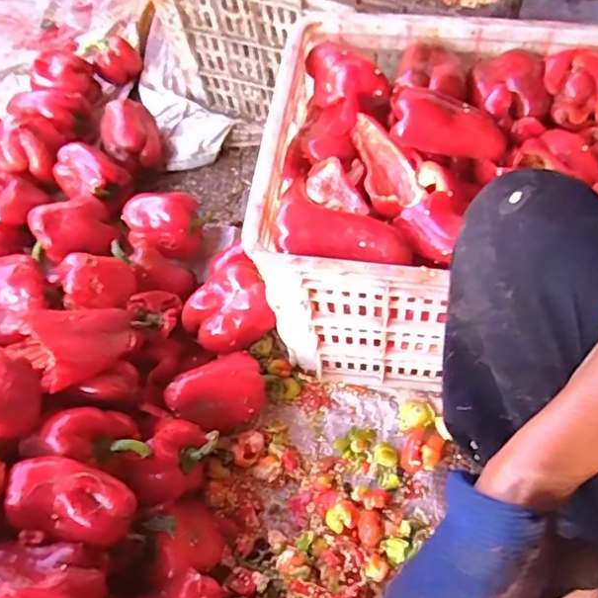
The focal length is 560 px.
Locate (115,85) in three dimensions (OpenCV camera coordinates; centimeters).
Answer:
(-30.9, -36.4, 104.5)

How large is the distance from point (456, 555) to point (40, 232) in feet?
2.40

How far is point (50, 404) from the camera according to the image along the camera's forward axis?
2.046 ft

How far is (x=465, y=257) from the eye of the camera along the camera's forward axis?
1.170 feet

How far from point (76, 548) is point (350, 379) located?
0.36 metres

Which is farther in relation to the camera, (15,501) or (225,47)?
(225,47)

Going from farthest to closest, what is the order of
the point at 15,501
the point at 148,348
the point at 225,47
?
the point at 225,47 → the point at 148,348 → the point at 15,501

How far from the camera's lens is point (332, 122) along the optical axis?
0.61 m

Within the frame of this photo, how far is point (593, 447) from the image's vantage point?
0.27 m

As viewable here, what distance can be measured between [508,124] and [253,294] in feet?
1.16

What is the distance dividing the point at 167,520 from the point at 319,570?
0.583ft

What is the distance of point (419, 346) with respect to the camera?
2.052ft

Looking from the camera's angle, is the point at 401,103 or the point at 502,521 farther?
the point at 401,103

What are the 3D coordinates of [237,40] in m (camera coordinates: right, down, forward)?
(-0.084, -0.383, 0.887)

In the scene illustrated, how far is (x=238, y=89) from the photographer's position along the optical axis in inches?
38.06

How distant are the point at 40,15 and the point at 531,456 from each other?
4.260ft

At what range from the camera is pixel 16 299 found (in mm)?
705

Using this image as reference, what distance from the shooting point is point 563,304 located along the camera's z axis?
0.32 m

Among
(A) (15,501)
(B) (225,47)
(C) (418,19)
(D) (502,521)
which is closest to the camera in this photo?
(D) (502,521)

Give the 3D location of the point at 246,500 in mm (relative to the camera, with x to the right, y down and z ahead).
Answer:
(-60, 247, 674)

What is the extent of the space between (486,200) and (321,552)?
45.8 centimetres

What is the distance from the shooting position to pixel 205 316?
0.72 meters
